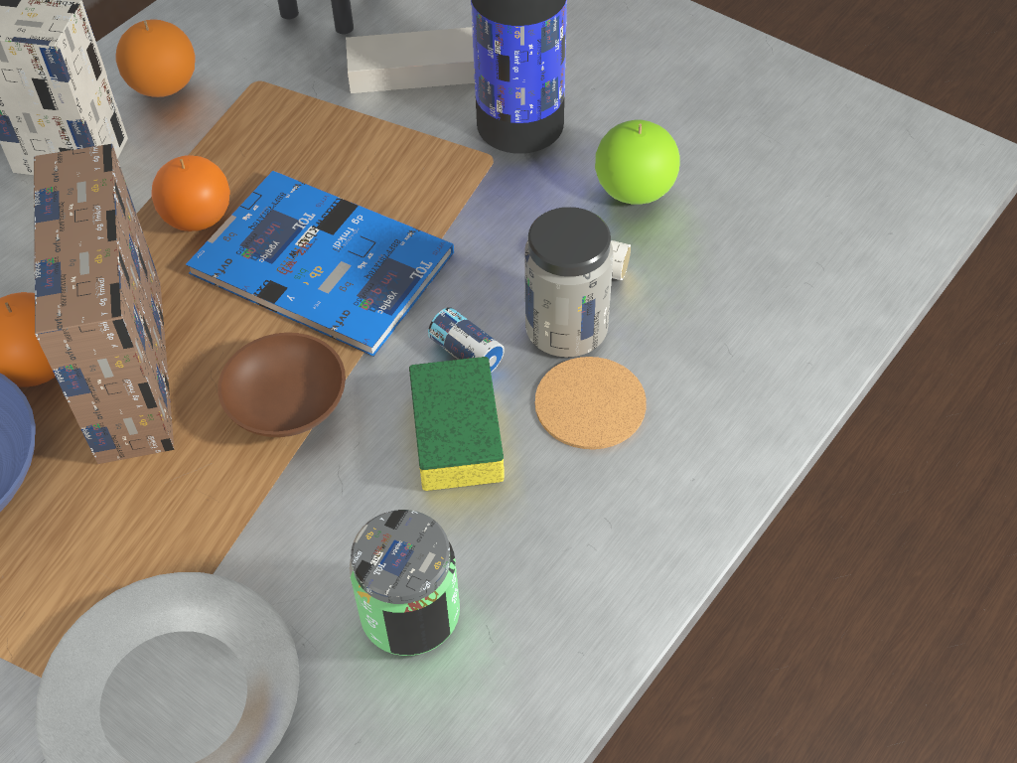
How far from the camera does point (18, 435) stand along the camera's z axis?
3.565ft

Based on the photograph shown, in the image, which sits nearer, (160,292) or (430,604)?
(430,604)

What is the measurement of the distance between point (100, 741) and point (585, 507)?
40.3 centimetres

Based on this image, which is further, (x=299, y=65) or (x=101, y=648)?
(x=299, y=65)

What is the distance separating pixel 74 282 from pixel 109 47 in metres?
0.526

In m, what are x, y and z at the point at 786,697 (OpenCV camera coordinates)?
(0.360, 0.410, 1.713)

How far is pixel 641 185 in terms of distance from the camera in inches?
47.80

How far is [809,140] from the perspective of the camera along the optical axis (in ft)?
4.299

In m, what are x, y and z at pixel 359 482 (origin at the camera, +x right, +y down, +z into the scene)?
(-0.122, 0.082, 1.079)

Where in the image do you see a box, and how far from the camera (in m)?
[100,304], 0.969 m

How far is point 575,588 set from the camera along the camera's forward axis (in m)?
1.018

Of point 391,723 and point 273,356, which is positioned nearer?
point 391,723

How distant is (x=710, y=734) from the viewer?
1685mm

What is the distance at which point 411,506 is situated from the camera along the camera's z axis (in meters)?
1.065

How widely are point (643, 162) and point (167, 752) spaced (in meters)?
0.647

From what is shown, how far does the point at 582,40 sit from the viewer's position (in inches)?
55.43

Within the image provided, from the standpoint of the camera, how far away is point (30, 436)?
1.067 meters

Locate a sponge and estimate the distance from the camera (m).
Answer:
(456, 423), 1.067 m

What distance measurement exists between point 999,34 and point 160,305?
1.900 metres
